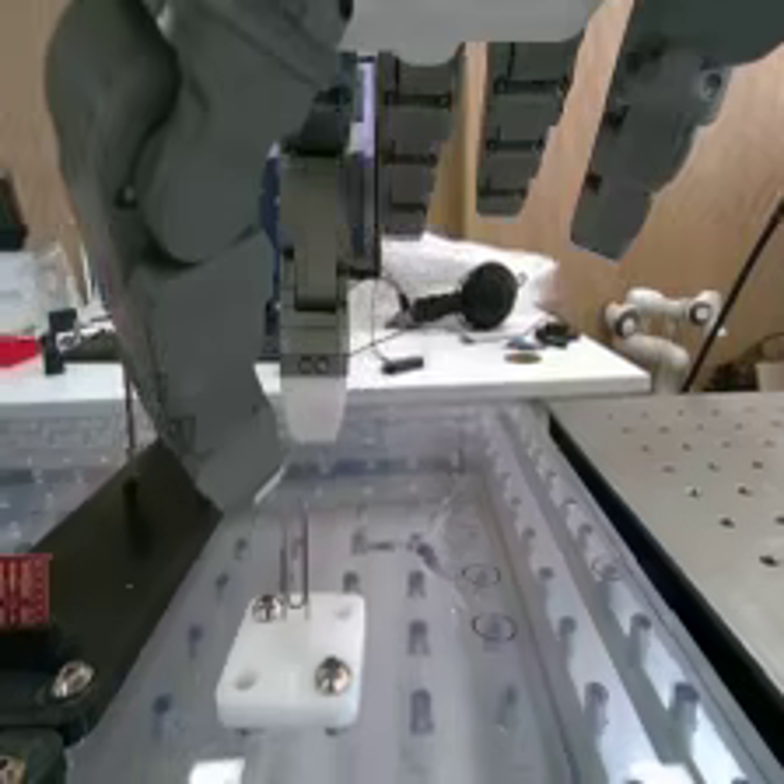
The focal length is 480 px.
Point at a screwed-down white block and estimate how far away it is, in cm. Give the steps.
Position in the image: (299, 666)
Opposite edges: (229, 663), (362, 663)
Span in the image = 362 − 229 = 133 px
Physical span ≈ 3.8 cm
Distance = focal length × physical span ÷ span in the image = 480 × 3.8 ÷ 133 = 13.7 cm
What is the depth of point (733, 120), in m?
2.311
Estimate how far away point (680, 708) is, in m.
0.129
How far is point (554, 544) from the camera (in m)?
0.197
